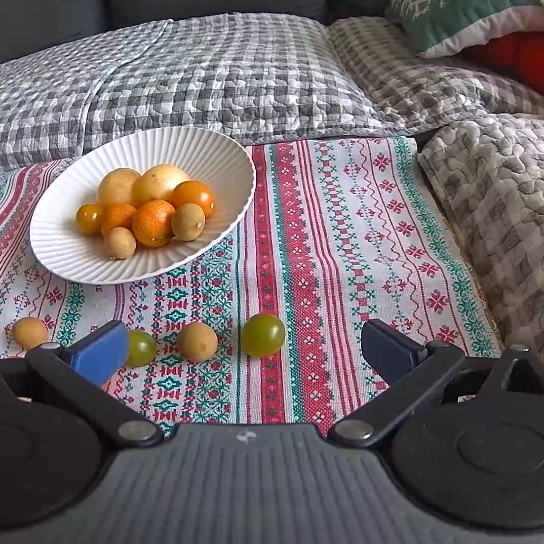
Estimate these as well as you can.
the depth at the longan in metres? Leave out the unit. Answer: 0.23
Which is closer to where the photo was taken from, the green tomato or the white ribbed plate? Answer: green tomato
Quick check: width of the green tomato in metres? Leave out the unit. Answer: 0.03
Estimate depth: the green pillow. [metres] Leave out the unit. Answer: 0.33
